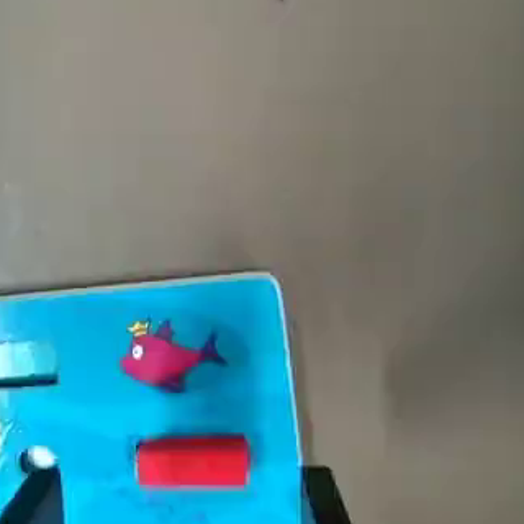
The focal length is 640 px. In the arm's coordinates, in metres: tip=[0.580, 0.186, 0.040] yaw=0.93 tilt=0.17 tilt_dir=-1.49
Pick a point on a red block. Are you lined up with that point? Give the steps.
Red block: at (172, 462)
Where the gripper would land: (205, 424)
Error right in the image ~ -0.008 m
Error up in the image ~ -0.009 m
Image right, in the arm's axes = (cos(yaw), sin(yaw)) = (cos(0.93), sin(0.93)) = (0.598, 0.802)
Image up, in the arm's axes = (-sin(yaw), cos(yaw)) = (-0.802, 0.598)
Move = error right * image right + error up * image up = -0.008 * (0.598, 0.802) + (-0.009) * (-0.802, 0.598) = (0.002, -0.012) m
Target = tip + move = (0.580, 0.186) + (0.002, -0.012) = (0.582, 0.174) m
Distance to move = sqrt(0.002**2 + (-0.012)**2) = 0.012 m
Lined up (within 0.02 m)? 0.012 < 0.02, so yes
